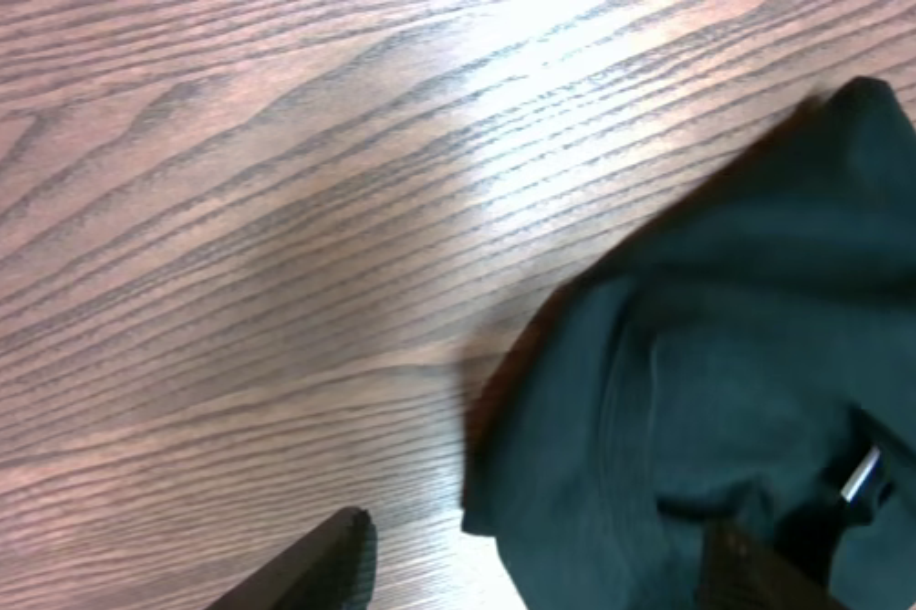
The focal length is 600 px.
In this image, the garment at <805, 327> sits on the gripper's right.
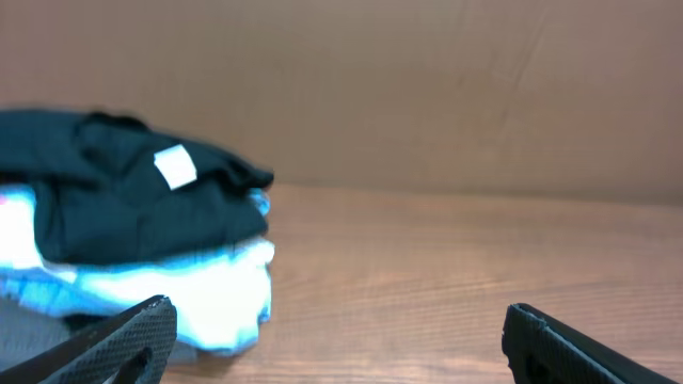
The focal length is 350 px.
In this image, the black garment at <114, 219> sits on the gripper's left.
